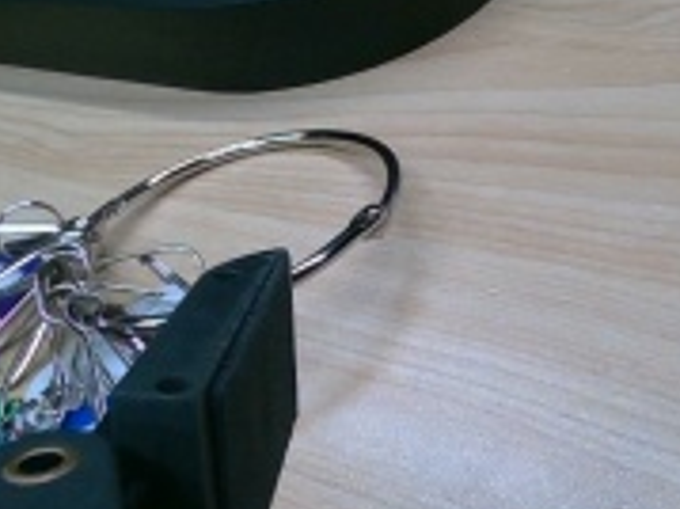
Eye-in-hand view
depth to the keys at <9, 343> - 20.7 cm.
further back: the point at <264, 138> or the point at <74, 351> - The point at <264, 138>.
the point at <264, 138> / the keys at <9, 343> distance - 8.6 cm.
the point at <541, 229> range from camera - 18.9 cm.
